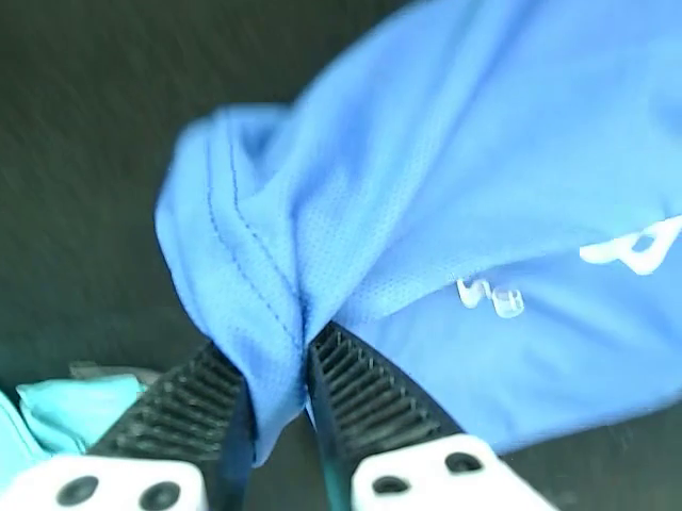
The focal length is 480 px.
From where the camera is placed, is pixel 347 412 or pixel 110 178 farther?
pixel 110 178

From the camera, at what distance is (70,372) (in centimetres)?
21.4

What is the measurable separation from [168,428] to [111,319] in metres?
0.136

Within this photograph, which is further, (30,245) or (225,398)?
(30,245)

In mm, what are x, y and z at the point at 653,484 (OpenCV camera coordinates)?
(154, 112, 229)

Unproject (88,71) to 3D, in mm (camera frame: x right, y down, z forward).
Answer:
(-83, -61, 168)

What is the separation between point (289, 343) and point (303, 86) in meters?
0.097

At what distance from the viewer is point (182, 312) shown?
0.203 metres

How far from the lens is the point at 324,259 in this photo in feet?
0.393

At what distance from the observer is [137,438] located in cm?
8.2

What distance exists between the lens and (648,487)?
9.02 inches

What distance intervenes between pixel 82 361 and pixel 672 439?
0.266 m

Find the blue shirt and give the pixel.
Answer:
(448, 212)

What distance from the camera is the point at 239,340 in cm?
10.7

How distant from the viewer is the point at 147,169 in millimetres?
180

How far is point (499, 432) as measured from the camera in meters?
0.205

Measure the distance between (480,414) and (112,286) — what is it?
16.1 cm

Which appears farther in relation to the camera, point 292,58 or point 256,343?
point 292,58
